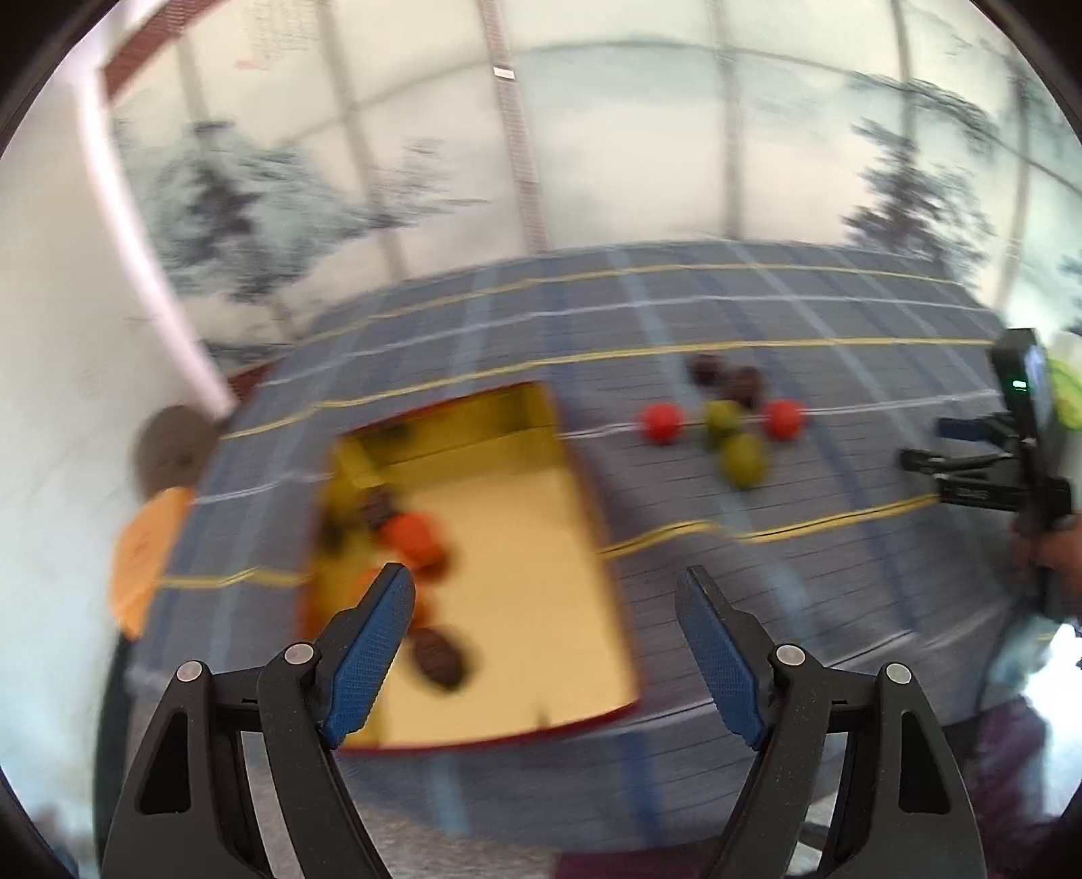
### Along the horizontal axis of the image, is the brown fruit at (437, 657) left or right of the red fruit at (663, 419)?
left

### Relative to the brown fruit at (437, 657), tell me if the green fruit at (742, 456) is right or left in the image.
right

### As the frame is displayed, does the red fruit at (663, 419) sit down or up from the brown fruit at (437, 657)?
up

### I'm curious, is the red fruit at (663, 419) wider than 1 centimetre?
yes

